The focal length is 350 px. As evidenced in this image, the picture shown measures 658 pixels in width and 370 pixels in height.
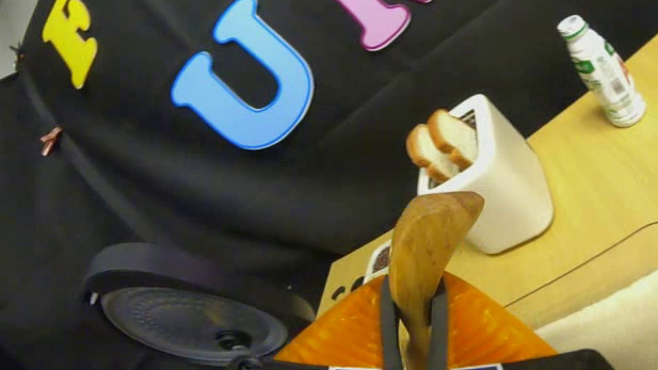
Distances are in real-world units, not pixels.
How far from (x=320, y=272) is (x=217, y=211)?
1.057 feet

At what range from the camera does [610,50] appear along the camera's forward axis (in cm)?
30.1

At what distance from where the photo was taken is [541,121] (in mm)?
616

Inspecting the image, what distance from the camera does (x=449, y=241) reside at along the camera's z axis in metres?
0.120

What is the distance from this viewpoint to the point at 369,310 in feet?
0.374

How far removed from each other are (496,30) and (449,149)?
365mm

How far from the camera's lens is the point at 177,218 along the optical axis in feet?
2.976

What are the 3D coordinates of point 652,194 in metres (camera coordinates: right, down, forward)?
(0.376, 0.038, 0.273)

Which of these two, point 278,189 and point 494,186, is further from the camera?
point 278,189

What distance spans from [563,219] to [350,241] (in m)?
0.536

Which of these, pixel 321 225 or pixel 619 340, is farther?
pixel 321 225

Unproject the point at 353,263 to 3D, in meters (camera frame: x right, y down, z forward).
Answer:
(0.048, 0.203, 0.754)

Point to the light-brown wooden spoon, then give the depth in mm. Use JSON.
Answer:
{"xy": [426, 242], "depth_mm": 119}

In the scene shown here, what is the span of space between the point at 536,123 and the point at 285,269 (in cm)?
75.8

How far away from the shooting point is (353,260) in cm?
76.6

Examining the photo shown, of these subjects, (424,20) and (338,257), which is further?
(338,257)

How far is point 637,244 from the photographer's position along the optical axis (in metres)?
0.259

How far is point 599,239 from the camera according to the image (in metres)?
0.313
